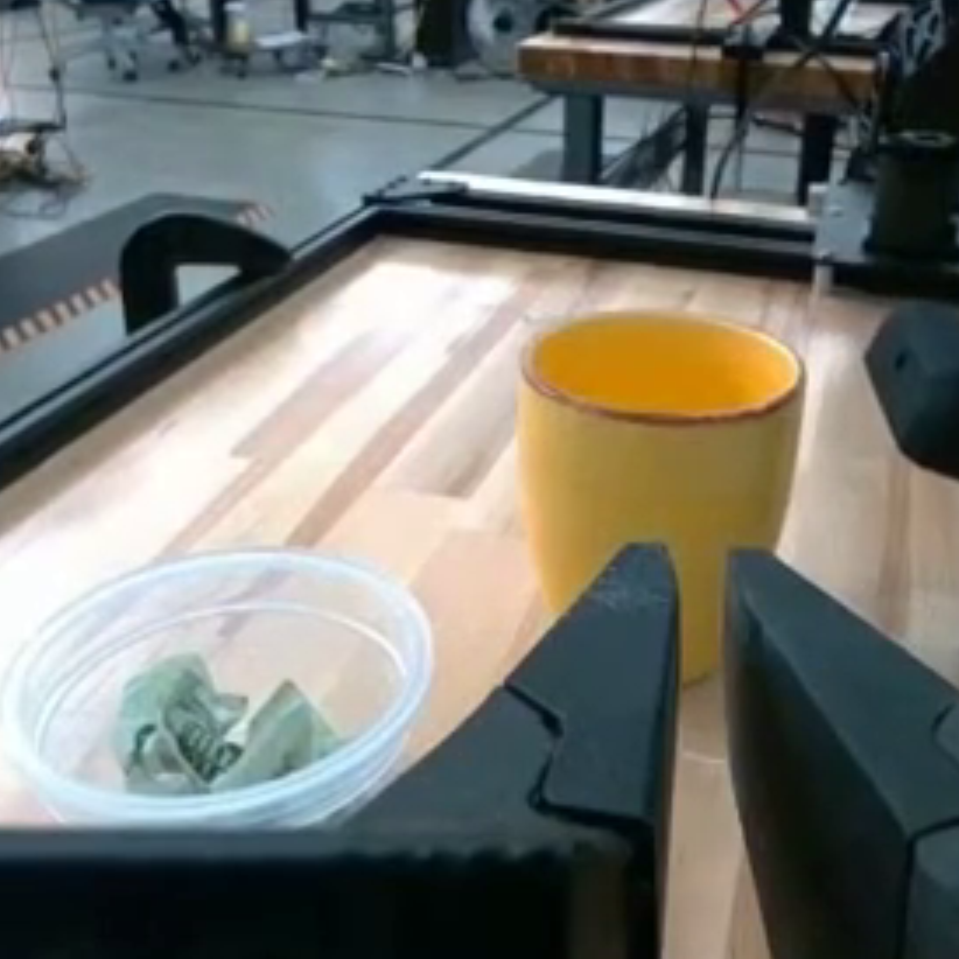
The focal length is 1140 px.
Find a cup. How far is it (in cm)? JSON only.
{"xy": [656, 425], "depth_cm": 30.9}
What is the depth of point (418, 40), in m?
4.576
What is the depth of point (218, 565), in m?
0.329
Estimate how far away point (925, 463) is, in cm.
30.4
